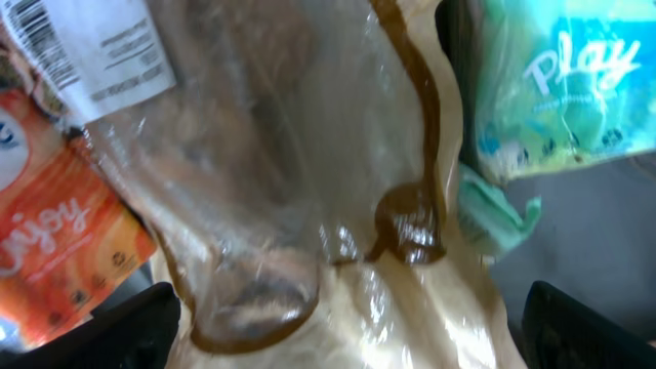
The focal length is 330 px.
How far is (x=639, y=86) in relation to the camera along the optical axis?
0.08 m

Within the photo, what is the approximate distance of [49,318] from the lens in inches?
4.18

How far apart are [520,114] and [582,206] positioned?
0.223 feet

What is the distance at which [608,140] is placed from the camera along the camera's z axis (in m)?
0.09

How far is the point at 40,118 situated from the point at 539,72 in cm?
15.5

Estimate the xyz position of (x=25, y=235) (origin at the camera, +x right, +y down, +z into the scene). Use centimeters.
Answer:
(-9.7, 1.6, 10.5)

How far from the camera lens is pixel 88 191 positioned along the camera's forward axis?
12.0 centimetres

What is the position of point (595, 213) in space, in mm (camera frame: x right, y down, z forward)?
(106, 11, 132)

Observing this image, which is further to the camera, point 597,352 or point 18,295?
point 18,295

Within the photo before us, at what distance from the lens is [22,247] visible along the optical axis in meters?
0.10

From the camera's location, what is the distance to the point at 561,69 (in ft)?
0.27

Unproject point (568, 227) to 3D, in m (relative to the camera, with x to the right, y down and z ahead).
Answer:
(0.098, 0.017, 0.135)

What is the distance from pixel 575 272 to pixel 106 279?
0.626 feet

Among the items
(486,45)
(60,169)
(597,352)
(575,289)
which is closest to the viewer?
(597,352)

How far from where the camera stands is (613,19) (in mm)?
77

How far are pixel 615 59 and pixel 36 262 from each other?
17.5cm

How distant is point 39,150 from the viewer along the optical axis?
110 millimetres

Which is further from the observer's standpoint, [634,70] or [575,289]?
[575,289]

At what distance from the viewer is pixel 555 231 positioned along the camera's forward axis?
0.14 meters

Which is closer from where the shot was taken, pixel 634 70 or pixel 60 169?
pixel 634 70

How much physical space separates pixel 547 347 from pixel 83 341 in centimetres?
10.3

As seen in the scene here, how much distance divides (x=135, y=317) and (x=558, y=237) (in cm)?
15.3

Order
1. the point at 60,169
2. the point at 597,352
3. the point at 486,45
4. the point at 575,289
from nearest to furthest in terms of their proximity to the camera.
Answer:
the point at 597,352 < the point at 486,45 < the point at 60,169 < the point at 575,289
